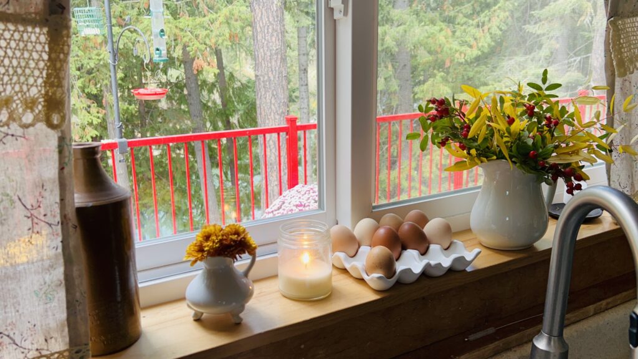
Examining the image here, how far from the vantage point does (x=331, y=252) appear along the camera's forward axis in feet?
3.47

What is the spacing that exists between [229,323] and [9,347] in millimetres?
346

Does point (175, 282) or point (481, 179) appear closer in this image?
point (175, 282)

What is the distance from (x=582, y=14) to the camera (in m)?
1.57

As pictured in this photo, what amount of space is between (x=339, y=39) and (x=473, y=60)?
1.43 feet

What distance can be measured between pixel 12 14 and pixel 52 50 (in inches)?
2.3

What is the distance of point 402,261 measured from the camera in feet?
3.60

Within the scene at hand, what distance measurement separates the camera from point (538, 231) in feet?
3.96

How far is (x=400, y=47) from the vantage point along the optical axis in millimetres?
1226

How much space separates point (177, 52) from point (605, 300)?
1295 mm

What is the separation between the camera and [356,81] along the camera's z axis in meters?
1.13

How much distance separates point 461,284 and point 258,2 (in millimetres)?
751

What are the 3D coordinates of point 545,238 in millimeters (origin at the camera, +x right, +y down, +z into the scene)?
(587, 153, 1312)

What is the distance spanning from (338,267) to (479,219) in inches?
14.5

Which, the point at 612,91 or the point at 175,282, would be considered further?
the point at 612,91

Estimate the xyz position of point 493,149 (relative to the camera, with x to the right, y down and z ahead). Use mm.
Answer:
(388, -67, 1124)

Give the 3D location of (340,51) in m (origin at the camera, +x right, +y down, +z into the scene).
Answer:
(0.05, -0.29, 1.14)

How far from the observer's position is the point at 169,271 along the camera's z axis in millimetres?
1048

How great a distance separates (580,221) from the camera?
2.49ft

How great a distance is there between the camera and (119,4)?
948 mm

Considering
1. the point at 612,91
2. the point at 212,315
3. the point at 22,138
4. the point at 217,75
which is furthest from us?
the point at 612,91

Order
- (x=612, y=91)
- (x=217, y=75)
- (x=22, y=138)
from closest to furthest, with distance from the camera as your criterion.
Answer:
(x=22, y=138) < (x=217, y=75) < (x=612, y=91)

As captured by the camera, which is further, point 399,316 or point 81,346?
point 399,316
